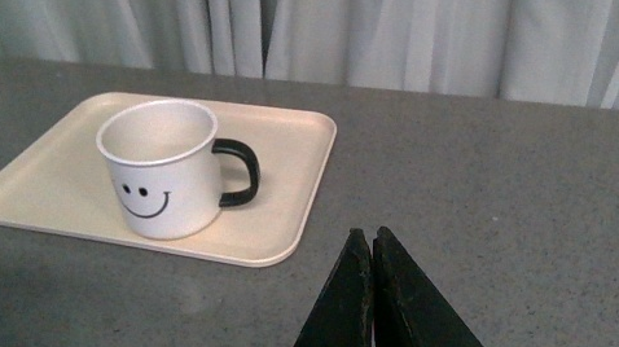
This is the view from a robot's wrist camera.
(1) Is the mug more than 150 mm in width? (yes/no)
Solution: No
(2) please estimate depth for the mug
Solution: Around 463 mm
